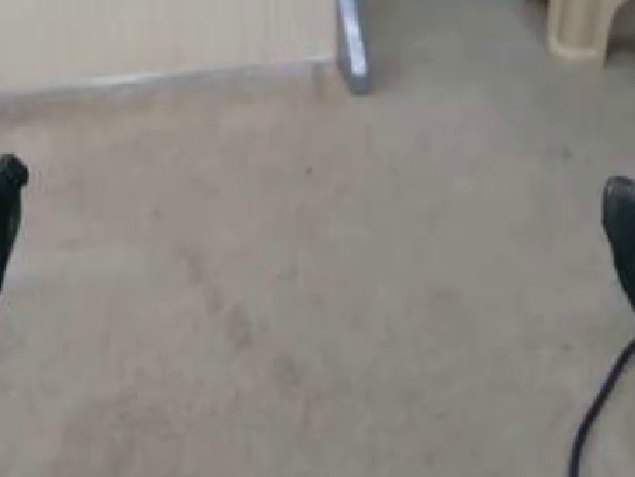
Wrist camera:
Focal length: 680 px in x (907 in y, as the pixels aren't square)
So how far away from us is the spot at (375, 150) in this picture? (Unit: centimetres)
105.0 cm.
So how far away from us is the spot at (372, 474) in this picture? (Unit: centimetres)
61.1 cm.
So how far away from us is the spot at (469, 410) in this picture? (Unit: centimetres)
66.4 cm.
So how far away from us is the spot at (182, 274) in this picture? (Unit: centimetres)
83.4 cm.
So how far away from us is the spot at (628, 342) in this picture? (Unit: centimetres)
72.8 cm.
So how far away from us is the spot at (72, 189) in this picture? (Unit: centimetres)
99.6 cm.
